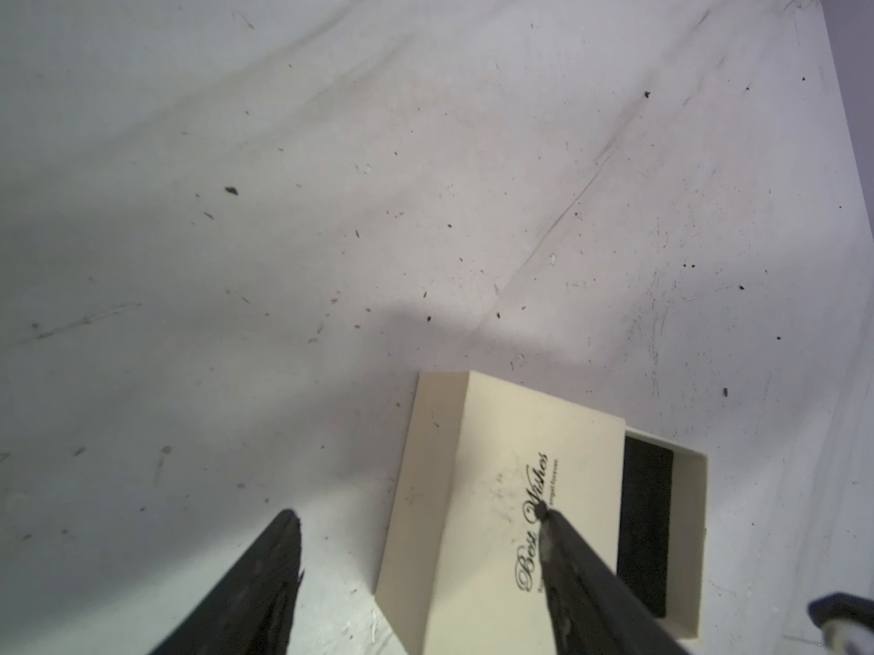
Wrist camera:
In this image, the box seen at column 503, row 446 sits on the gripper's right.
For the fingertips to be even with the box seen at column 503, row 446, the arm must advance 28 mm.
